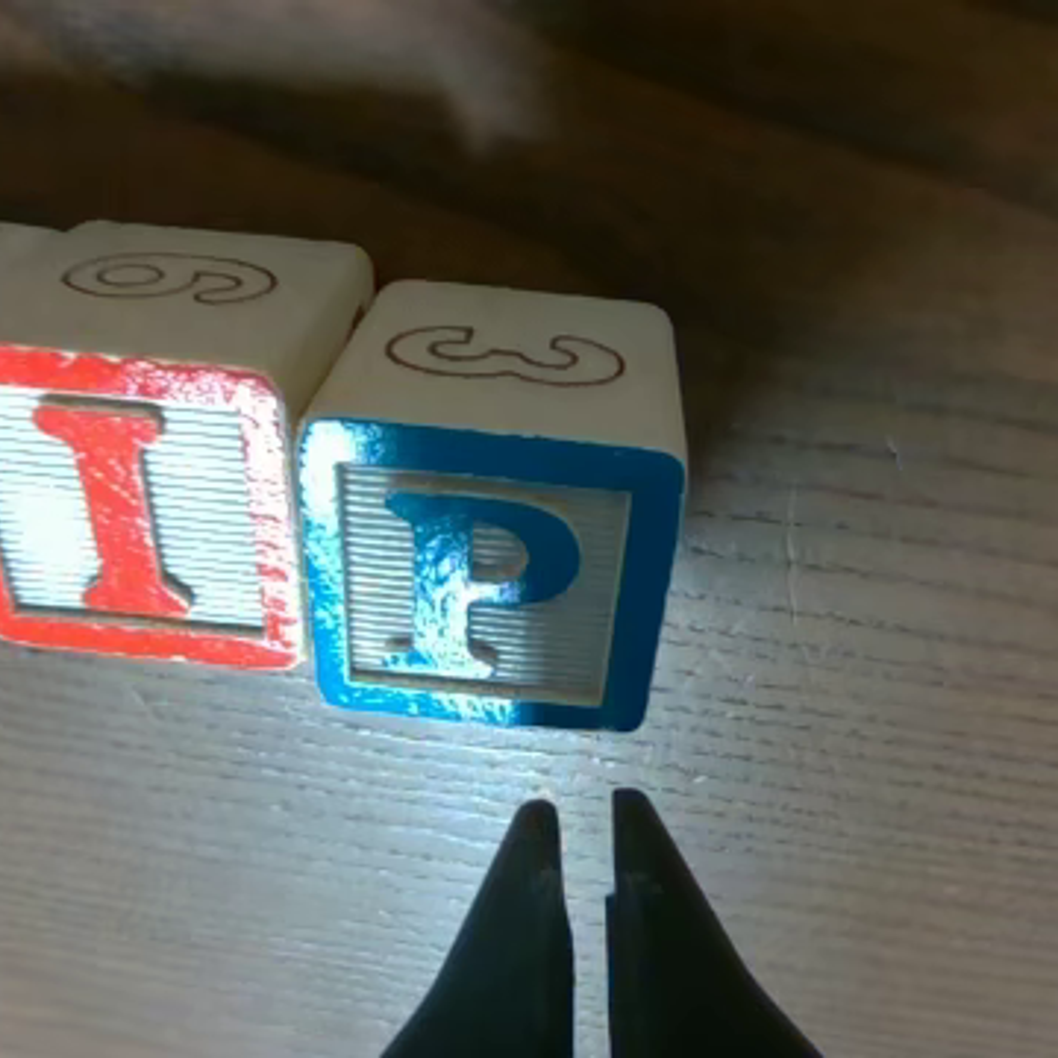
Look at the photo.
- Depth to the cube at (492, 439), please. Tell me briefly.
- Somewhere near 71 millimetres.
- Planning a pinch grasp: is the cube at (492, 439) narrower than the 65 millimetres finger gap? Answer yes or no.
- Yes.
